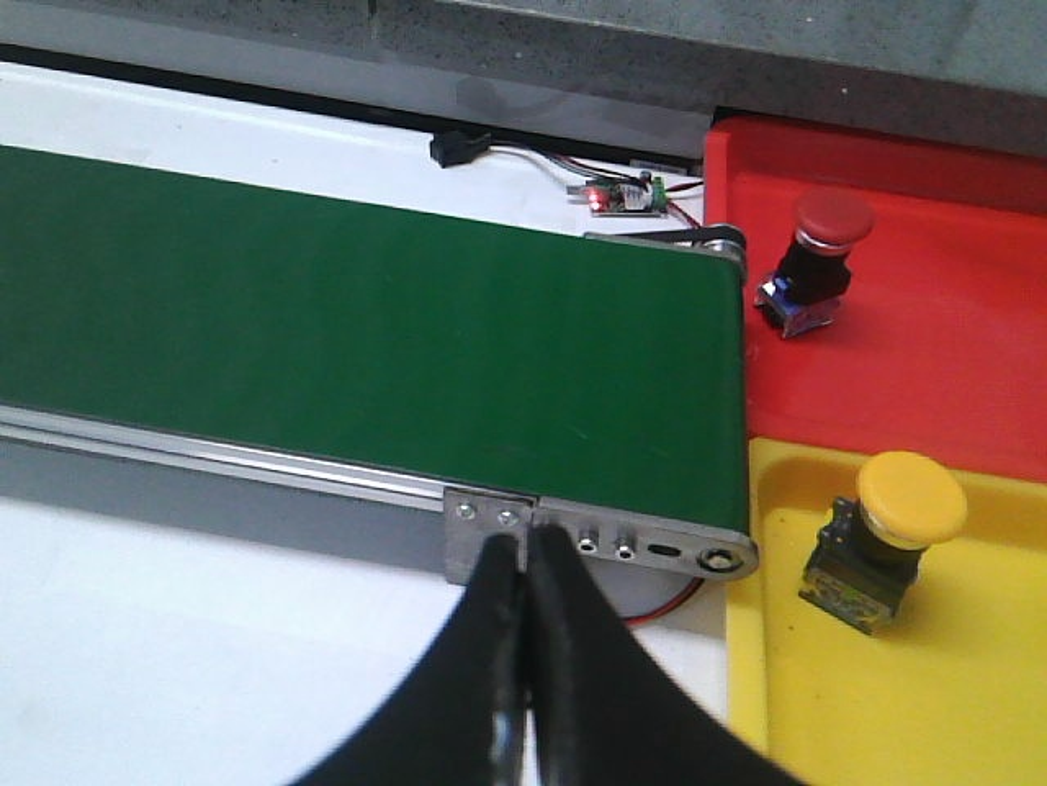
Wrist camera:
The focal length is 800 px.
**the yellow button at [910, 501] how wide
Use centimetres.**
4

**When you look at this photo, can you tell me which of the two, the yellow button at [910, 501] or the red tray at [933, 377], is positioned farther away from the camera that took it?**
red tray

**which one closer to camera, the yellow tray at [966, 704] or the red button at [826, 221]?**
yellow tray

